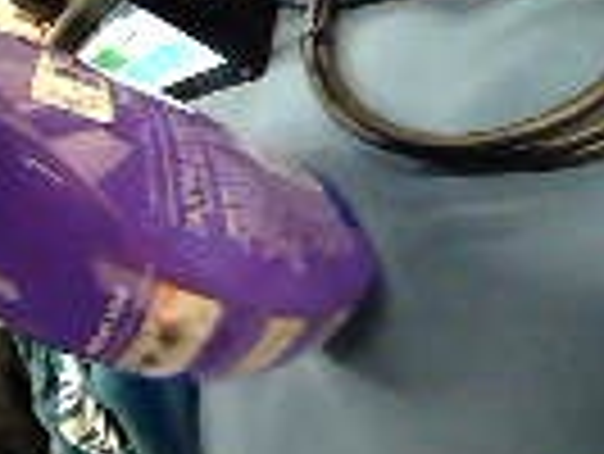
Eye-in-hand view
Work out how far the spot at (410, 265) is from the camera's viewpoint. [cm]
11.3 cm.
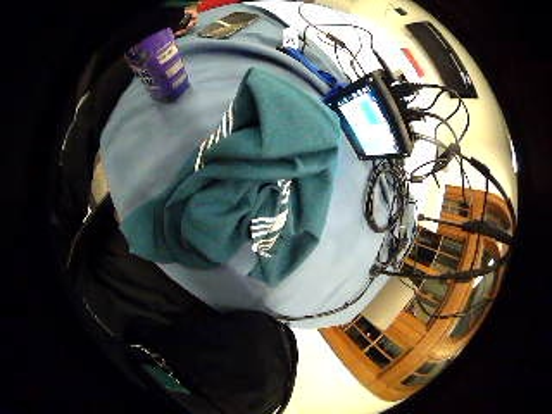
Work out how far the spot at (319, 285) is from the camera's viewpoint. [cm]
23.4 cm.
